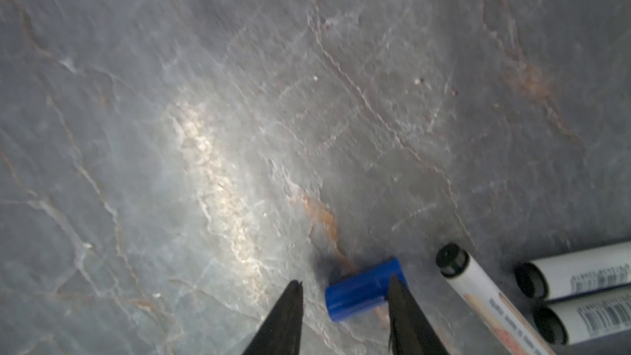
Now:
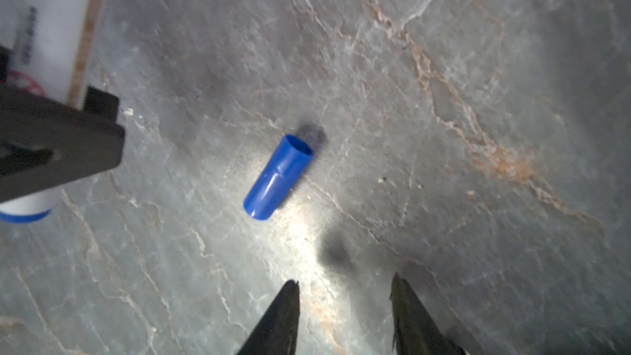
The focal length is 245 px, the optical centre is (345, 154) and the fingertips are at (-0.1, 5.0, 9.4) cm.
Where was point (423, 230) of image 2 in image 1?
[447, 138]
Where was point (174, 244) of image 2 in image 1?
[135, 132]
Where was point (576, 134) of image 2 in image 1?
[587, 64]
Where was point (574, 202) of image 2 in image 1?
[572, 124]
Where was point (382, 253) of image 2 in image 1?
[404, 159]
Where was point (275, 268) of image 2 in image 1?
[280, 170]
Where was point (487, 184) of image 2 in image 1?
[512, 99]
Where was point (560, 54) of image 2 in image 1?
out of view
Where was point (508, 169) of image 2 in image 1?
[531, 87]
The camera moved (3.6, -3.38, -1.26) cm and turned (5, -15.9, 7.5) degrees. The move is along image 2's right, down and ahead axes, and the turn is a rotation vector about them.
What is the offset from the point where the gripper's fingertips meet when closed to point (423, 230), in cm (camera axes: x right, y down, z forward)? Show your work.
Same point in image 1: (447, 138)
Lens distortion: small
With the camera's turn undone = (447, 138) rotated by (-5, 15.9, -7.5) degrees = (537, 138)
Shift in x = 537 - 423 = 114 px
Pixels from centre = 537 - 345 = 192 px
Depth = (focal length * move right - pixels from centre * move ahead) / shift = (245 * 3.6 - 192 * (-1.26)) / 114 = (882 - (-241.92)) / 114 = 1123.92 / 114 = 9.9 cm
Right of the camera = (x - centre x) * depth / focal length = (423 - 345) * 9.9 / 245 = 3.2 cm
Down from the camera = (y - centre y) * depth / focal length = (230 - 154) * 9.9 / 245 = 3.1 cm
Offset = (right, down, depth) - fingertips = (3.2, 3.1, 9.9) - (-0.1, 5.0, 9.4) = (3.3, -1.9, 0.5) cm
Between the fingers? maybe
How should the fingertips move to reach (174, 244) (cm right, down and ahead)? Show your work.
Same point in image 1: (135, 132)
Lens distortion: small, but non-square pixels can throw off triangulation
Depth by eye: about 12.6 cm
Right of the camera: about -8.8 cm
Down from the camera: about 4.3 cm
Offset = (right, down, depth) - fingertips = (-8.8, 4.3, 12.6) - (-0.1, 5.0, 9.4) = (-8.7, -0.7, 3.2) cm
Between the fingers? no
